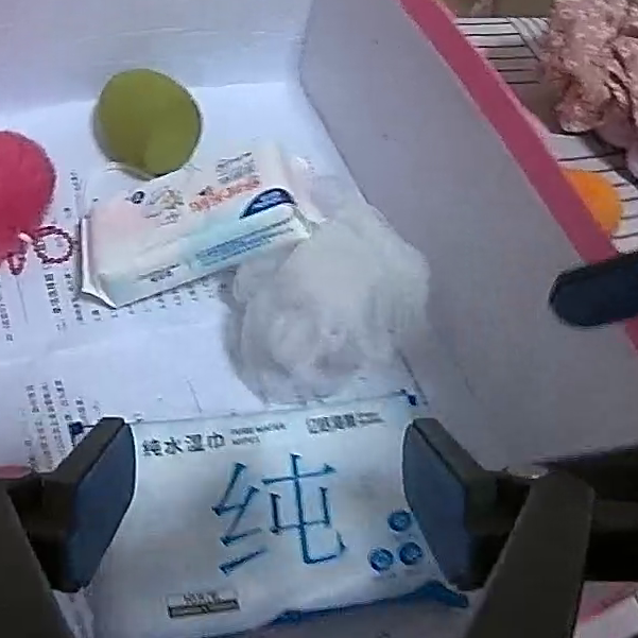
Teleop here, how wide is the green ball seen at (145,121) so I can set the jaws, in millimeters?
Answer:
48
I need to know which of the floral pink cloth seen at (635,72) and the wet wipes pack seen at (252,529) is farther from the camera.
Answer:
floral pink cloth
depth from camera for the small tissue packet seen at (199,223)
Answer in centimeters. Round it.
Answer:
28
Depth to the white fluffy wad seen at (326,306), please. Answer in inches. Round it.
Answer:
10
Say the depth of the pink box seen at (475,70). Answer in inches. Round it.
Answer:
10
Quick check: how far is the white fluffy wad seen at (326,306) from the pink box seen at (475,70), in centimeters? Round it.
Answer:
10
